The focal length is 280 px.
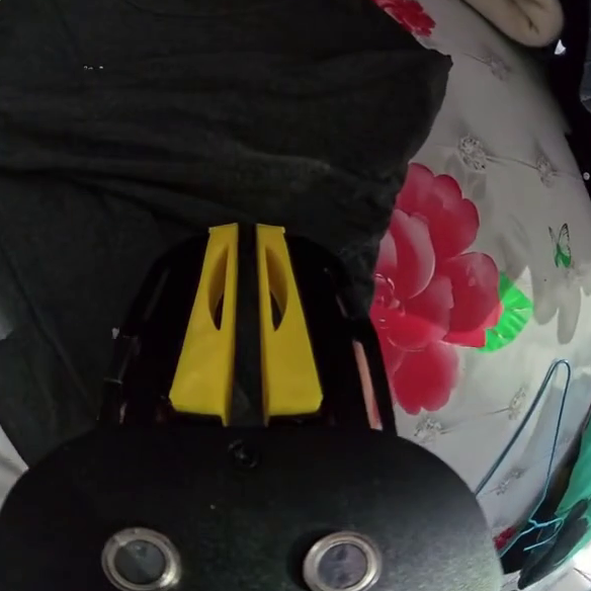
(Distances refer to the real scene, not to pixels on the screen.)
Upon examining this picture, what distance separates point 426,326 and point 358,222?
0.295 feet

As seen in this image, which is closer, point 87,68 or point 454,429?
point 87,68

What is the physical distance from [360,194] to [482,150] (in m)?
0.137

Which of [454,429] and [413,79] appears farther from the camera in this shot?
[454,429]

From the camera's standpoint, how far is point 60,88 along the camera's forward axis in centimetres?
12.9

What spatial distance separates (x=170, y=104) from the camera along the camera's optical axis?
149 mm

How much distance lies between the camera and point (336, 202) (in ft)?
0.539

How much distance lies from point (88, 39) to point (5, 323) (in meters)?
0.251

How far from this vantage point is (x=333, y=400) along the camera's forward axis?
0.223ft

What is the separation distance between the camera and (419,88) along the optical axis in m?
0.161

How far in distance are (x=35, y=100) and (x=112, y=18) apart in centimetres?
10.3

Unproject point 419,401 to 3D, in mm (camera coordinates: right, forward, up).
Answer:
(93, 201, -80)

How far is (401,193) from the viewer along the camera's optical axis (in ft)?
0.607

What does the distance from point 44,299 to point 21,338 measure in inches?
1.63

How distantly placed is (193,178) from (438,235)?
0.567 ft

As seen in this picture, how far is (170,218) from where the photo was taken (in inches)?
6.36

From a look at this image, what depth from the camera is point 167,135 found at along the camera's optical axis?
0.487 feet

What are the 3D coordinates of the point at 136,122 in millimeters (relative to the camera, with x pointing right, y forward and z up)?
(-103, 144, 112)

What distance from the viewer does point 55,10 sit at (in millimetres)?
111

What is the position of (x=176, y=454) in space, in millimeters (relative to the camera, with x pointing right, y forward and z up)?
(-21, 48, -32)

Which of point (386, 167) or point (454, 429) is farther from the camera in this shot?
point (454, 429)
